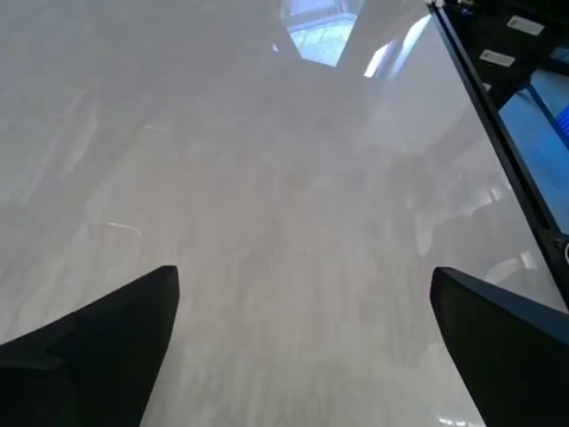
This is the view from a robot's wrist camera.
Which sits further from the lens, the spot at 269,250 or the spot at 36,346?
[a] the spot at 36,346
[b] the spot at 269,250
b

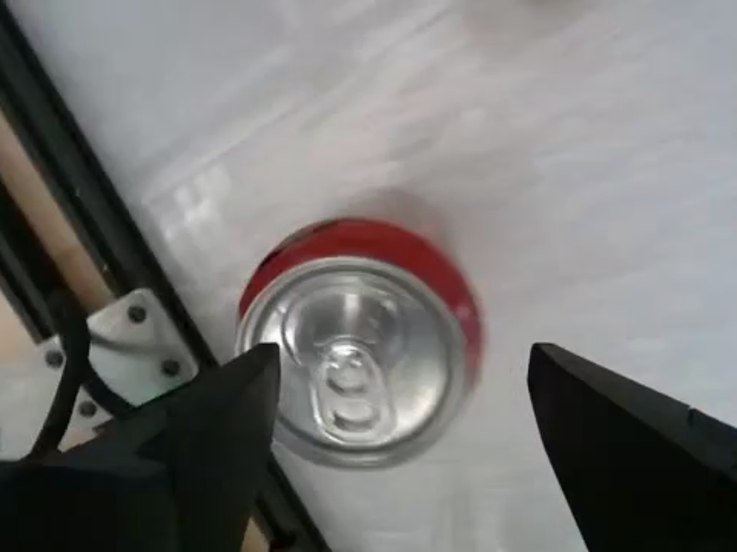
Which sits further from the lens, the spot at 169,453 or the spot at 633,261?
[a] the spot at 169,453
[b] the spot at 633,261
b

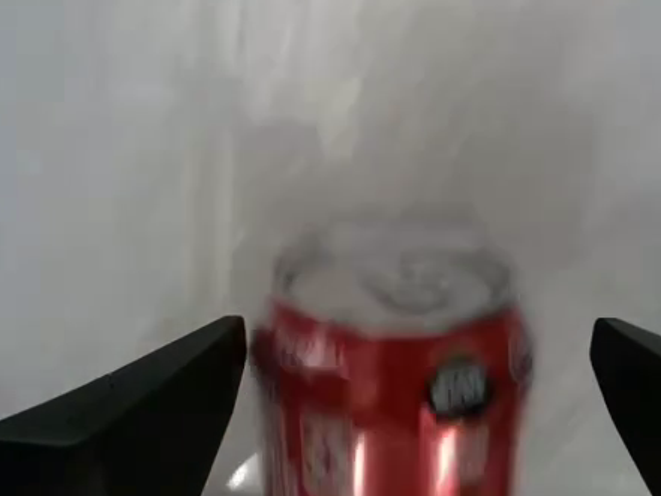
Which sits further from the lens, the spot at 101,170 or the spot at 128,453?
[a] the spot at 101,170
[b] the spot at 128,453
a

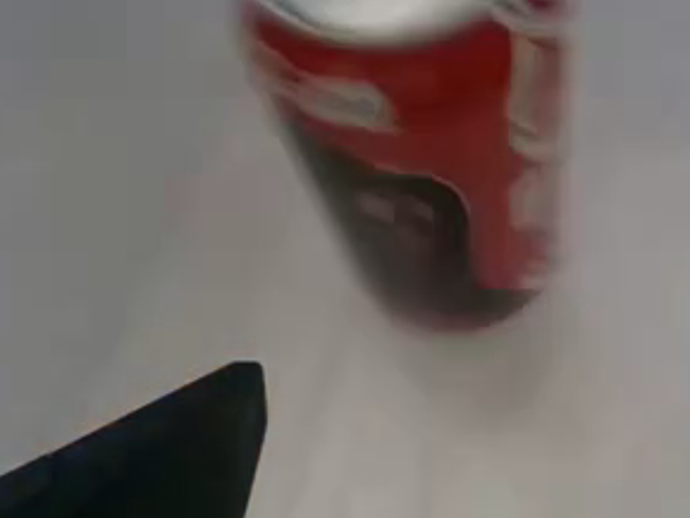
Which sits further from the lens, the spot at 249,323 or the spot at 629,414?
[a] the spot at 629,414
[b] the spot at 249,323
b

